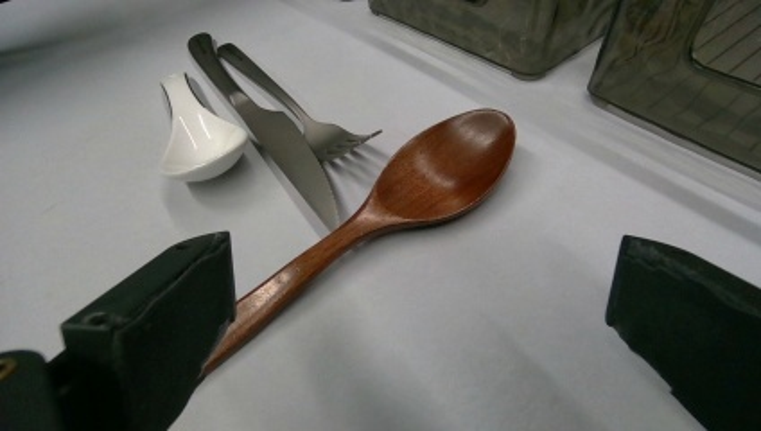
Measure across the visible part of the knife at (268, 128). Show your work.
Real span ≈ 2.1 cm
Opposite edges: (255, 139), (285, 115)
Apparent span = √((285 − 255)² + (139 − 115)²) = 38 px
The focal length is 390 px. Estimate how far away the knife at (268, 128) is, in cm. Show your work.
Distance = focal length × real span ÷ apparent span = 390 × 2.1 ÷ 38 = 21.6 cm
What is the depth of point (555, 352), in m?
0.119
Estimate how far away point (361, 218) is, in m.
0.151
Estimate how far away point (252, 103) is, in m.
0.220
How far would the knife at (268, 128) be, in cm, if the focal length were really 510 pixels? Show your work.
Distance = focal length × real span ÷ apparent span = 510 × 2.1 ÷ 38 = 28.2 cm
